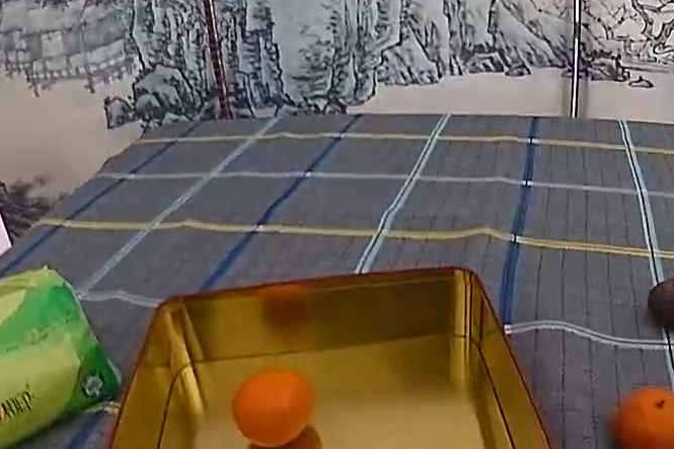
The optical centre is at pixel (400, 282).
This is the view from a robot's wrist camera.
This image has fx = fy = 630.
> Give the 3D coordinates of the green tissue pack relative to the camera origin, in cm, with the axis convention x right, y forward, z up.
(-21.0, 28.6, -3.4)
